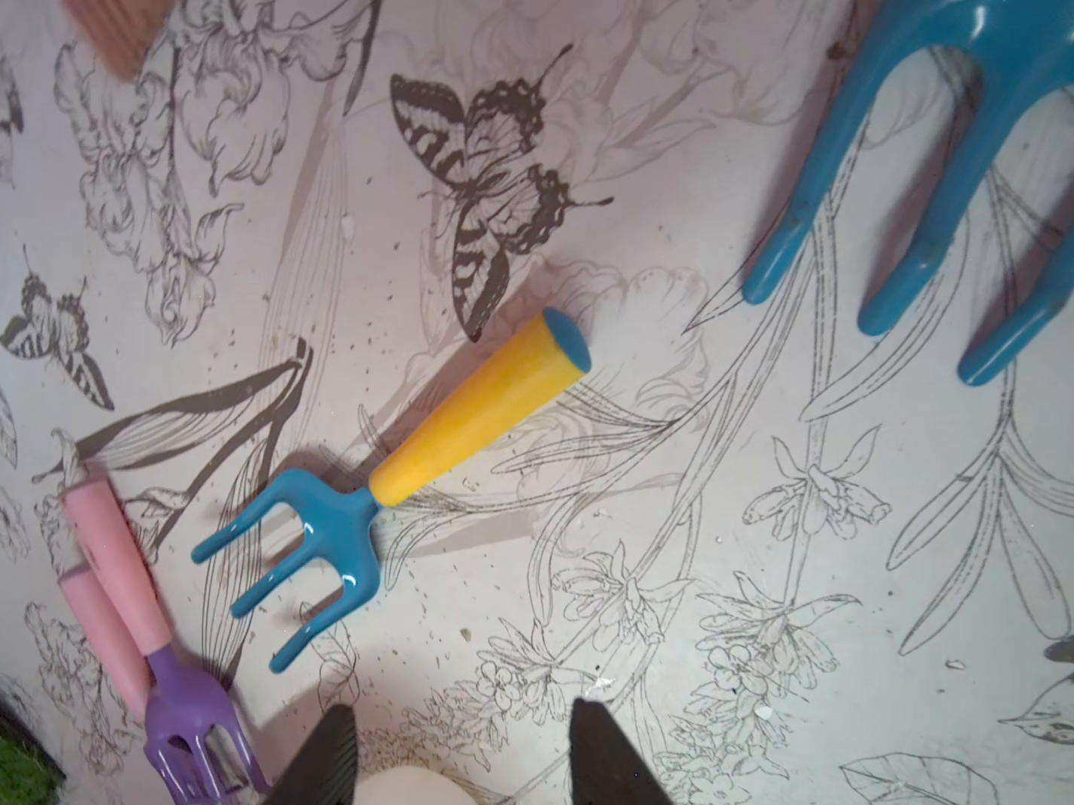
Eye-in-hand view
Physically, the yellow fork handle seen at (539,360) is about 0.10 m in length.
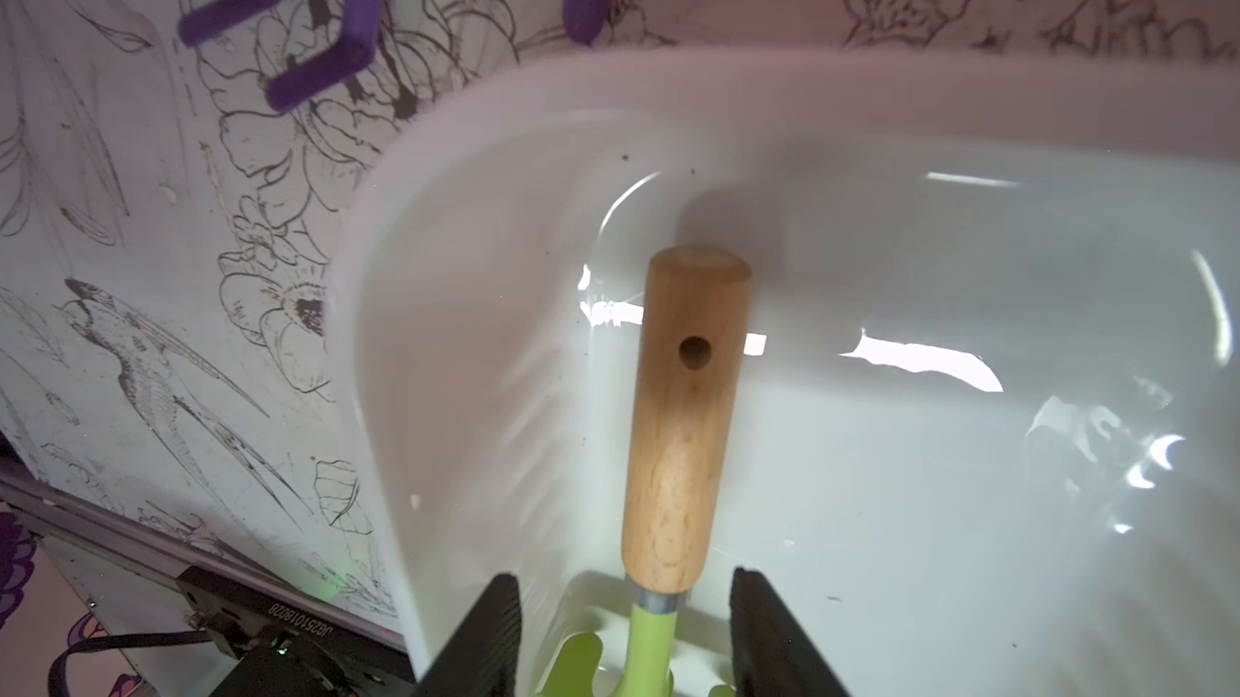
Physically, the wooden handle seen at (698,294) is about 0.08 m in length.
